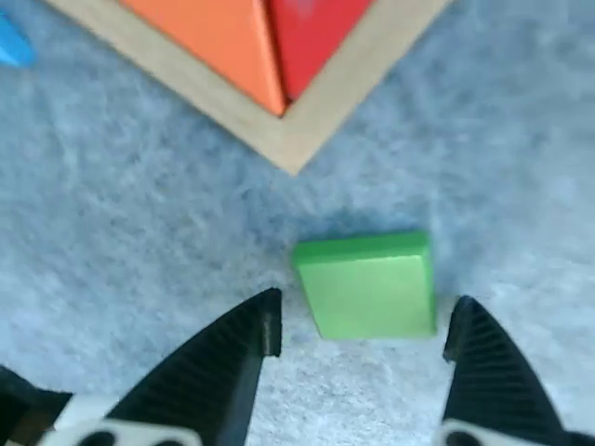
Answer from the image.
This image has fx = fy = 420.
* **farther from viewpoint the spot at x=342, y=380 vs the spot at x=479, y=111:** The spot at x=342, y=380.
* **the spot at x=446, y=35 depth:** 8 cm.
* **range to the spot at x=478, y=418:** 8 cm.
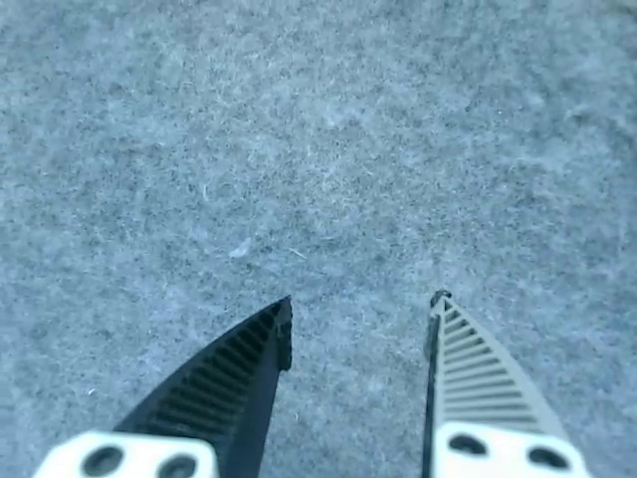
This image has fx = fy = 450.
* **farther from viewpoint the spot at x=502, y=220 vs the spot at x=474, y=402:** The spot at x=502, y=220.
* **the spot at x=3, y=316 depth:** 17 cm.
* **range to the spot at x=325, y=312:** 15 cm.
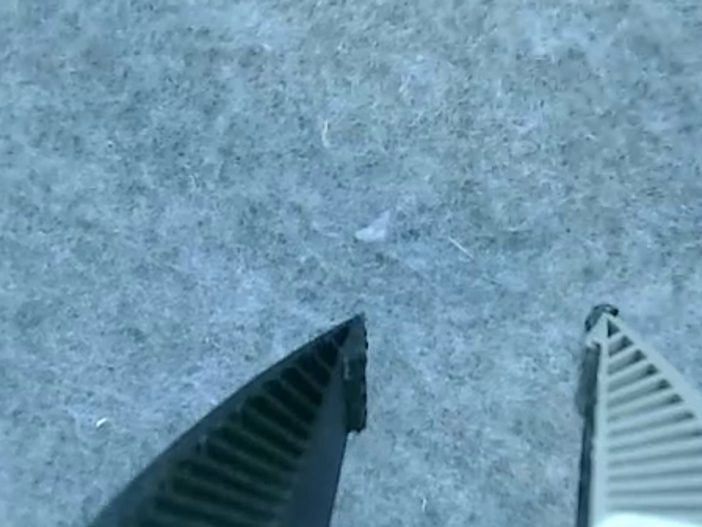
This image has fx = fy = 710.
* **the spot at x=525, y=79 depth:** 14 cm.
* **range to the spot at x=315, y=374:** 12 cm.
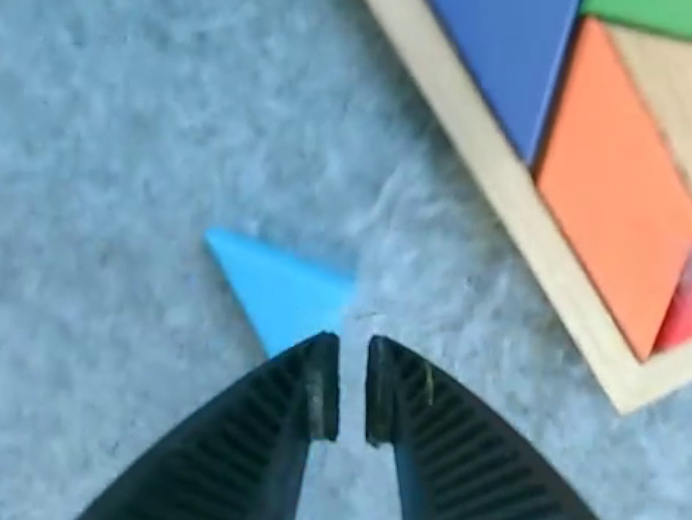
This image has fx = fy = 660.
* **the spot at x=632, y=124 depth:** 13 cm.
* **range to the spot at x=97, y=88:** 14 cm.
